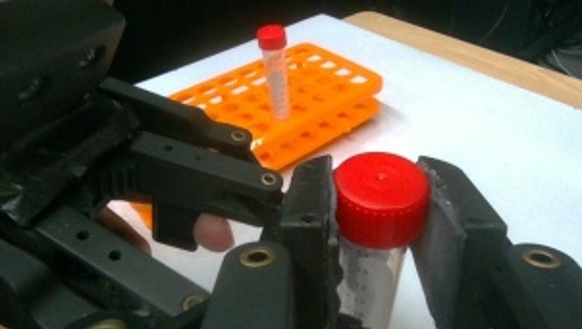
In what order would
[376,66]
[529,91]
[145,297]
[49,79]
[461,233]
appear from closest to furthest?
[461,233] < [145,297] < [49,79] < [529,91] < [376,66]

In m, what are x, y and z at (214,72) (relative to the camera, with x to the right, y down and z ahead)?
(-0.094, -0.116, 0.540)

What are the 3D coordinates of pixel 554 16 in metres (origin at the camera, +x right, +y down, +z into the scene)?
(1.090, -0.617, 1.635)

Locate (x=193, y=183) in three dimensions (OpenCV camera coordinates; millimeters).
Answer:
(-33, 7, 146)

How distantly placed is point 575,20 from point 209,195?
7.072ft

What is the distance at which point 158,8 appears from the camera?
116.6 centimetres

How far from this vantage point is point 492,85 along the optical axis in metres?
0.44

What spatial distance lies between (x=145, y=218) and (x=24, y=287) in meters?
0.23

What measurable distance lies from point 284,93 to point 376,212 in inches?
10.59

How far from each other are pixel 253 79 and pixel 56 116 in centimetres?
28.8

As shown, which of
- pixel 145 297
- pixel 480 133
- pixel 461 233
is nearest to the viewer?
pixel 461 233

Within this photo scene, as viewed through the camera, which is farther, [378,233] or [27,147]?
[27,147]

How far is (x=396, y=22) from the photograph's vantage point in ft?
2.14

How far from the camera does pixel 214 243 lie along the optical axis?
17.1cm

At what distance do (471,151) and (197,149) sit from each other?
0.29 m

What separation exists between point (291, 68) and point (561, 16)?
1774 mm

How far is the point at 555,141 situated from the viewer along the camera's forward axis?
358 millimetres

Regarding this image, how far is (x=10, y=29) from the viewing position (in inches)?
4.50

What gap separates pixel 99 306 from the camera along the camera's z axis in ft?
0.33

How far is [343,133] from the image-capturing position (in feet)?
1.33

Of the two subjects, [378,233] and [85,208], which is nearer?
[378,233]

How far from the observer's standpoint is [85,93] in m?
0.14
